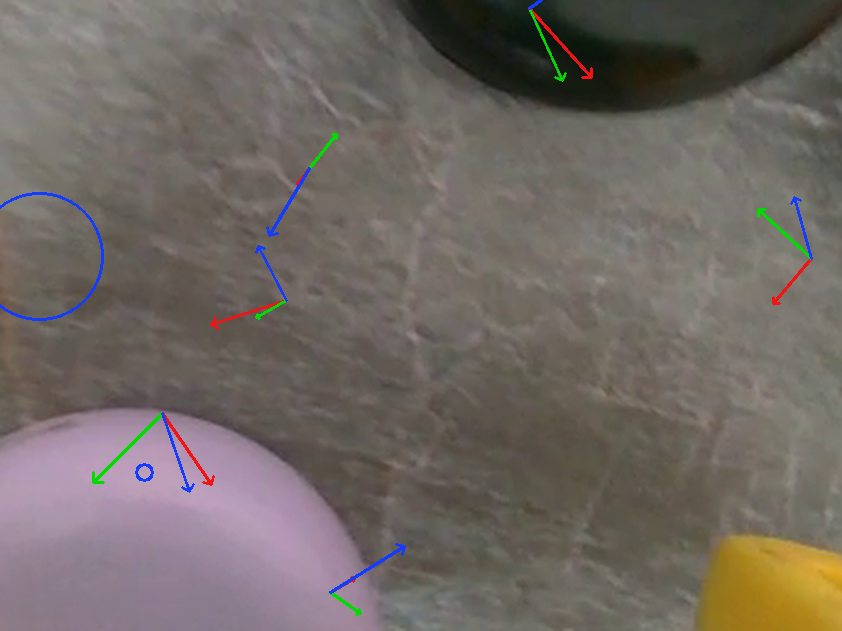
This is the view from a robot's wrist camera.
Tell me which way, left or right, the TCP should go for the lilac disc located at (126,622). left
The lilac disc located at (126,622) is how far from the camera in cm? ~8.3 cm
